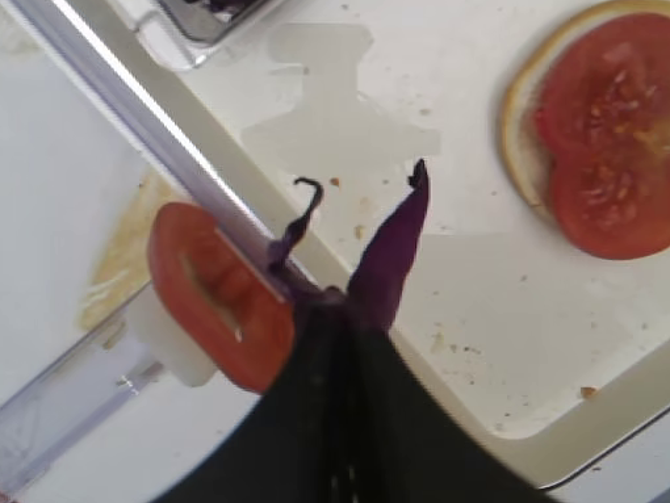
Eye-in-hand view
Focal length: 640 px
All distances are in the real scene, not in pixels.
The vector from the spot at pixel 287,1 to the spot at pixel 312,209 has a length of 81 millimetres.
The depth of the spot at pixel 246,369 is 233 millimetres.
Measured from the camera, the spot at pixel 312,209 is 264 millimetres away.
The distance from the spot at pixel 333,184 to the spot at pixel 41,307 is 136 millimetres.
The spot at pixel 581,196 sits 239 millimetres from the camera.
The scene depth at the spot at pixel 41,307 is 279 millimetres.
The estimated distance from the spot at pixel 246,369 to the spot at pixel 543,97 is 145 millimetres.
